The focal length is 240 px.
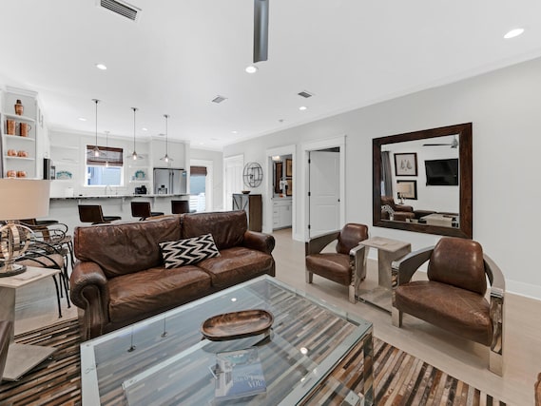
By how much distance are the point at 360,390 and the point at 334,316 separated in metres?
0.41

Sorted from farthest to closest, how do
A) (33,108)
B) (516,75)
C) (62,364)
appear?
1. (33,108)
2. (516,75)
3. (62,364)

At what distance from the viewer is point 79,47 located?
2.59 m

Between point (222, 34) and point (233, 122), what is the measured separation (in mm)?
3210

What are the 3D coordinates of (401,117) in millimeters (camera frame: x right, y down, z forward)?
(2048, -1336, 3821)

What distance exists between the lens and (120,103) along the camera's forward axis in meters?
4.35

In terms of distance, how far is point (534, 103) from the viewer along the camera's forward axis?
9.07 feet

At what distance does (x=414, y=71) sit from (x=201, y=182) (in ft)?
23.8

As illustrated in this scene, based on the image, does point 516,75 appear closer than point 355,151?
Yes

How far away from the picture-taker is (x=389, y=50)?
2684mm

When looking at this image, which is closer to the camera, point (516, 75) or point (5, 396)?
point (5, 396)

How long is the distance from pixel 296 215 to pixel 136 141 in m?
5.33

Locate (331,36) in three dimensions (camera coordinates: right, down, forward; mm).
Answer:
(600, -1647, 2407)

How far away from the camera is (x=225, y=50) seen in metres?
2.66

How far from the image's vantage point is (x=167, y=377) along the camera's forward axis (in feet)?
3.97

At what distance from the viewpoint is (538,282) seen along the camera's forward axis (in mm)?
2787

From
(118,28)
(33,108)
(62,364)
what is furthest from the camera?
(33,108)

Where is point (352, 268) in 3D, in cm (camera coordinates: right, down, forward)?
(88, 71, 262)

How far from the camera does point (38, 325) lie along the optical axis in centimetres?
215

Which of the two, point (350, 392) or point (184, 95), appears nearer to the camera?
point (350, 392)

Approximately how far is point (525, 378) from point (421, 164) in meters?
2.72

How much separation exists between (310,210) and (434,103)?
2910 mm

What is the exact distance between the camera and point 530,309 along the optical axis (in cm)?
256
